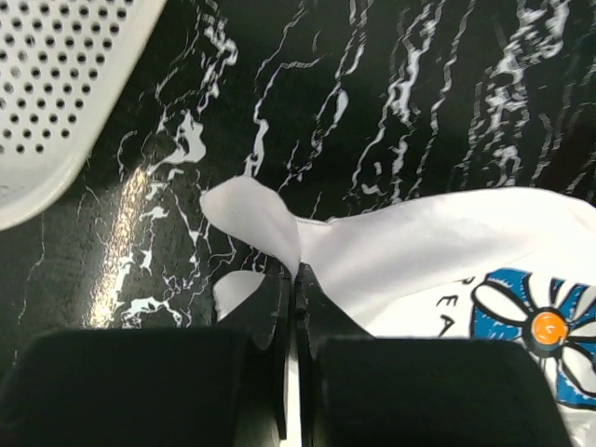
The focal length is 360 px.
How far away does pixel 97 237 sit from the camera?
0.927 ft

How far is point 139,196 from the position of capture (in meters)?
0.285

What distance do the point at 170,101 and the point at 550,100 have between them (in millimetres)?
363

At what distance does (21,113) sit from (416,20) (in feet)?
1.055

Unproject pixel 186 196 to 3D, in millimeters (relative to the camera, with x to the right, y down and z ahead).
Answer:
(-91, -24, 293)

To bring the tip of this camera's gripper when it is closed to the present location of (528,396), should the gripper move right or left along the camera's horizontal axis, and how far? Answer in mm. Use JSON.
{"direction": "right", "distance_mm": 22}

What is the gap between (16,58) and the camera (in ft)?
0.814

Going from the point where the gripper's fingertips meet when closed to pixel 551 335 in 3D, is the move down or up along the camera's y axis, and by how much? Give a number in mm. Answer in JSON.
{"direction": "down", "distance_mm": 101}

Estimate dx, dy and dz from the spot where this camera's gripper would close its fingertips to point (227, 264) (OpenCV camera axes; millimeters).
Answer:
(-59, 12, 160)

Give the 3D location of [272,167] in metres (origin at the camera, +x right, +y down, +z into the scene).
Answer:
(-0.023, -0.050, 0.306)

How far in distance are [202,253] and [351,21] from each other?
23.1 cm

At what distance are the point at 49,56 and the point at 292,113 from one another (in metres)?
0.179

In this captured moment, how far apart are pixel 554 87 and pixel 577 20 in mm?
66

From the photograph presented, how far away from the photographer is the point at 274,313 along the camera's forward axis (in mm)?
92

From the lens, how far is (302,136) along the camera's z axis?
1.009ft

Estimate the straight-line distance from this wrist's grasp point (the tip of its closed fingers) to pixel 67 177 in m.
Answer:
0.139

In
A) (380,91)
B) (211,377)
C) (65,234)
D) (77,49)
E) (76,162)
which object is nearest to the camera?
(211,377)

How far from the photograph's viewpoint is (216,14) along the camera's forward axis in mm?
278

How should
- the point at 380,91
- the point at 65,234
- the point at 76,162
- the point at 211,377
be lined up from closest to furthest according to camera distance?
the point at 211,377
the point at 76,162
the point at 65,234
the point at 380,91

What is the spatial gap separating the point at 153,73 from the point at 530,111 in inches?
13.80

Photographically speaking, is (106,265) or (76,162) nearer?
(76,162)

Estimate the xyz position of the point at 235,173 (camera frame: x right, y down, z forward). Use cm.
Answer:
(-5.3, -4.4, 29.9)

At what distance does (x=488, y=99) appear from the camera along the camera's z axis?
0.344 m

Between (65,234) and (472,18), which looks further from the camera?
(472,18)

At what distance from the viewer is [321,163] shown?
31.5 cm

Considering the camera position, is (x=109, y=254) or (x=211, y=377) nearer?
(x=211, y=377)

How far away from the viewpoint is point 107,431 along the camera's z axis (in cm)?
2.9
